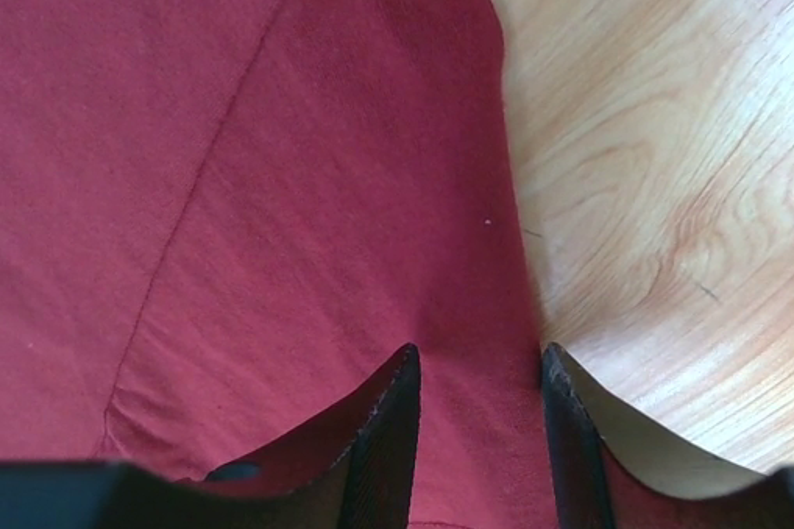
How far ahead of the fingertips is the maroon cloth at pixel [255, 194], measured along the gripper's pointing direction? Give it in meters.
~0.03 metres
Which side of the fingers is the maroon cloth on, and how far over? Give it in meters.
0.06 metres left
